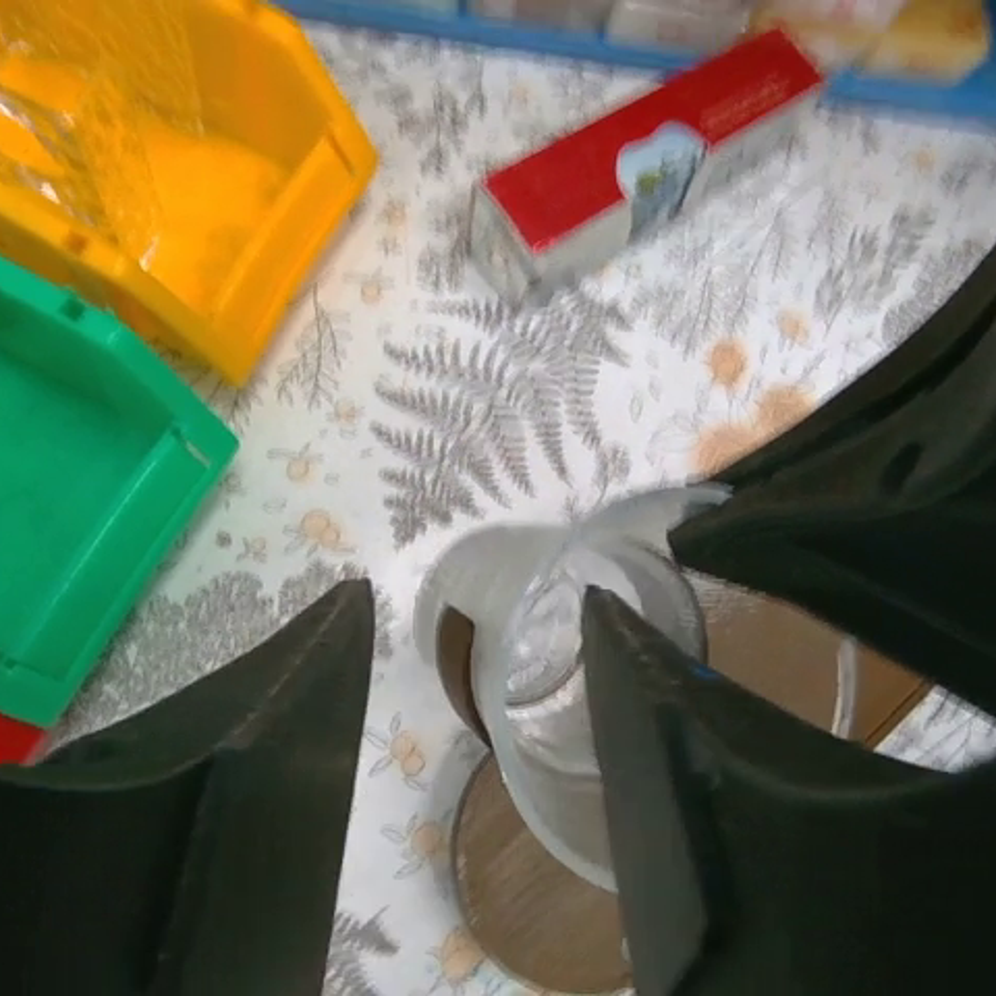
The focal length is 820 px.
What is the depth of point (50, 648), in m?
0.265
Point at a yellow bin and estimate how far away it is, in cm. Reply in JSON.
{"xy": [164, 156], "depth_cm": 35.5}
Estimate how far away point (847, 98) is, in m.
0.441
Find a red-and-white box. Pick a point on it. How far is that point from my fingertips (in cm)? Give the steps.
Where the fingertips would meet: pixel (476, 604), depth ~ 14.9 cm
Red-and-white box: pixel (563, 208), depth ~ 34.1 cm
Ahead = object depth - fingertip depth = 34.1 - 14.9 = 19.2 cm
Right of the fingertips ~ 3.5 cm
Down from the fingertips ~ -14.3 cm
Straight-line distance = sqrt(ahead**2 + right**2 + down**2) = sqrt(19.2**2 + 3.5**2 + (-14.3)**2) = 24.2 cm
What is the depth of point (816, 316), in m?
0.413
